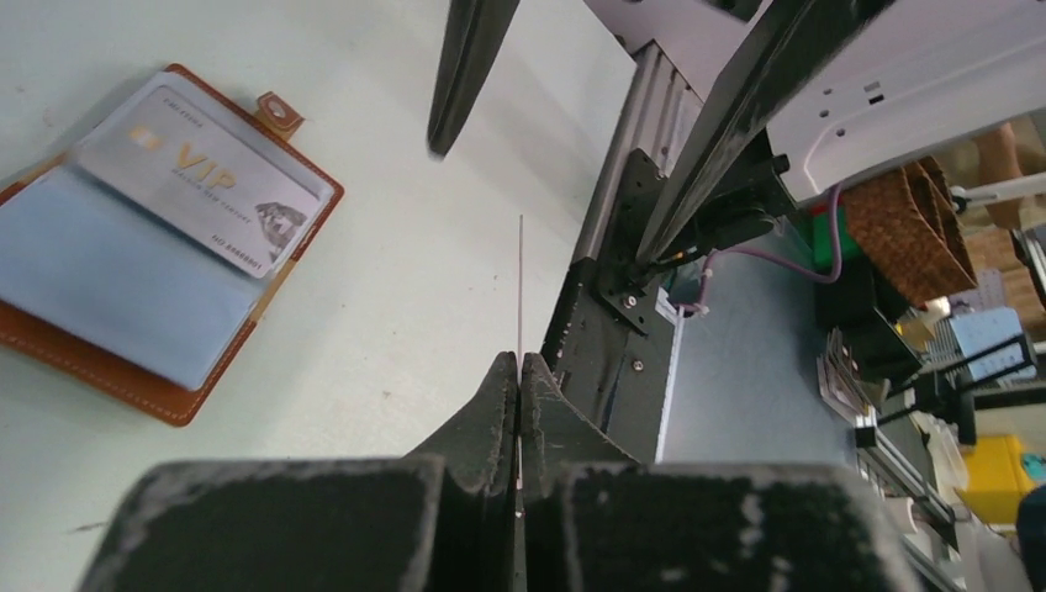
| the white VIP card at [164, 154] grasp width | 2.1in |
